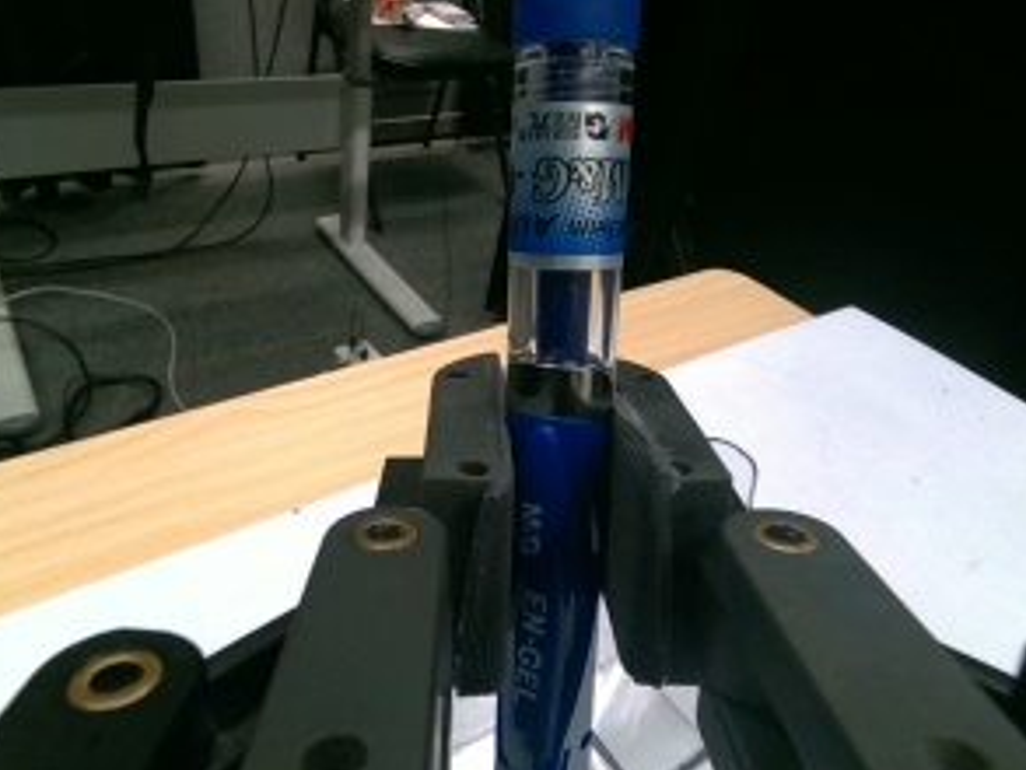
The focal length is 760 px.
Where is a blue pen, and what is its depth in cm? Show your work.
Location: (569, 295)
Edge pixels: (509, 412), (607, 415)
Apparent size = √((607 - 509)² + (415 - 412)²) = 98 px
True size ≈ 1.3 cm
Depth = focal length · true size / apparent size = 760 · 1.3 / 98 = 10.1 cm
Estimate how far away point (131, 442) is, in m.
0.34
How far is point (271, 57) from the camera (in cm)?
173.3
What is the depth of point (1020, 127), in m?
0.77
